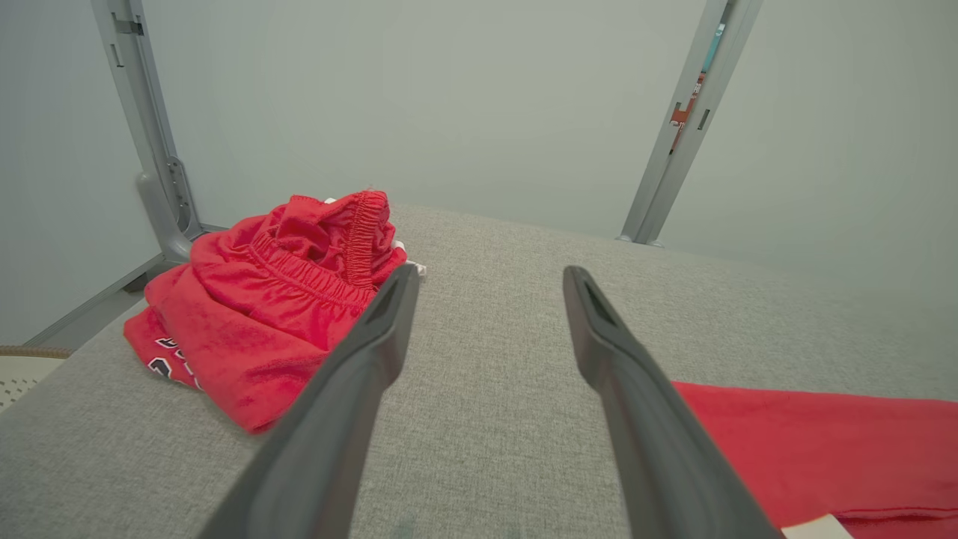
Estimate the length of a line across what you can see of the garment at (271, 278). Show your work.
Physical size ≈ 13.4 cm
Opposite edges: (187, 384), (333, 202)
Apparent size = √((333 - 187)² + (384 - 202)²) = 233 px
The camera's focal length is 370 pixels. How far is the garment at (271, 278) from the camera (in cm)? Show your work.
Distance = focal length × physical size / apparent size = 370 × 13.4 / 233 = 21.3 cm
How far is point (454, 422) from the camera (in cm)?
20.4
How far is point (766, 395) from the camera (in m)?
0.242
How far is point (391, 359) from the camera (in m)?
0.082
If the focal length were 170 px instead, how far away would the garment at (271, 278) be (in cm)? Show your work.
Distance = focal length × physical size / apparent size = 170 × 13.4 / 233 = 9.8 cm
